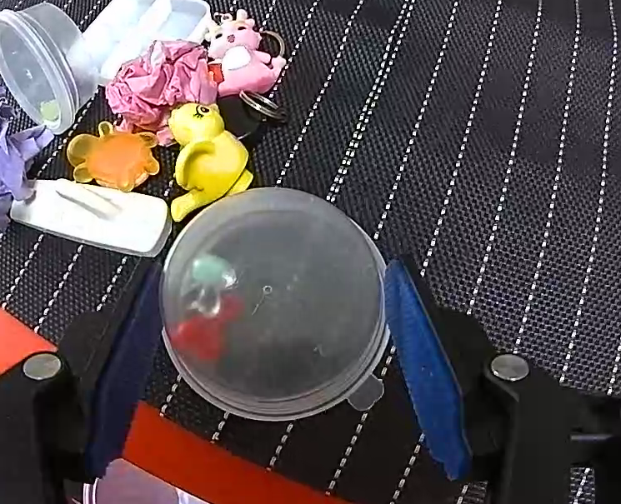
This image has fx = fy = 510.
| range offset point [230, 331] behind point [83, 392] | 4.1cm. |
| depth at point [371, 124] | 19.9cm. |
| Distance (point [49, 179], point [83, 392]) | 15.2cm. |
| true distance point [353, 274] to point [583, 197] | 11.7cm. |
| camera range to point [353, 274] | 11.7cm. |
| lens-to-point [603, 212] distance | 17.6cm. |
| point [49, 179] distance to camera | 20.0cm. |
